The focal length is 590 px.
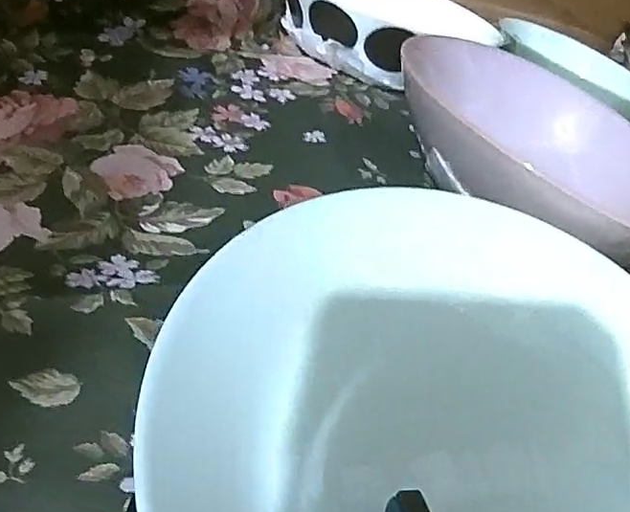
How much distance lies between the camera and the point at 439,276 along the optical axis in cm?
17.7

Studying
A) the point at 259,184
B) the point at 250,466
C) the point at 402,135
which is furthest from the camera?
the point at 402,135

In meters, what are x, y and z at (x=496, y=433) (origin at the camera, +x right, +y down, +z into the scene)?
(0.050, 0.047, 0.150)

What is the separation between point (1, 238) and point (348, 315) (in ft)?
0.396

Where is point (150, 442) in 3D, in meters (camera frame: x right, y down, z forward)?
(-0.032, 0.035, 0.106)

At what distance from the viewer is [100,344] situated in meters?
0.159

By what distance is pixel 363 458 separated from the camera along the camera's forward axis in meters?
0.133

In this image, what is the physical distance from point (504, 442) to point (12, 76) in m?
0.266

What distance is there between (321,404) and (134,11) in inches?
9.62

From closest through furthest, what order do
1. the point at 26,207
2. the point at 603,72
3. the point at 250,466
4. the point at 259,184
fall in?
the point at 250,466 < the point at 26,207 < the point at 259,184 < the point at 603,72

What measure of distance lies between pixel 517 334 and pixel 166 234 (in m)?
0.123

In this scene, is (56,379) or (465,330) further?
(465,330)

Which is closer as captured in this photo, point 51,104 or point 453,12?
point 51,104

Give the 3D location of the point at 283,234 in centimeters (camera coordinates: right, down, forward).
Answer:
(-0.8, -0.6, 15.8)

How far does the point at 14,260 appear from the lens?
176 millimetres

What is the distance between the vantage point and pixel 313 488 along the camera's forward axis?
4.86 inches

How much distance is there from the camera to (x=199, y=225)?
0.694 feet

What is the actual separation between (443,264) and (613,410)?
0.236 ft

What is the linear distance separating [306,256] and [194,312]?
0.040m

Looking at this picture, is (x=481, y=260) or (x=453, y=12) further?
(x=453, y=12)

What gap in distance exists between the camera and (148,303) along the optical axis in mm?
175

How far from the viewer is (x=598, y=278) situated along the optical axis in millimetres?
188

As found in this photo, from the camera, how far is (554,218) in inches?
7.86
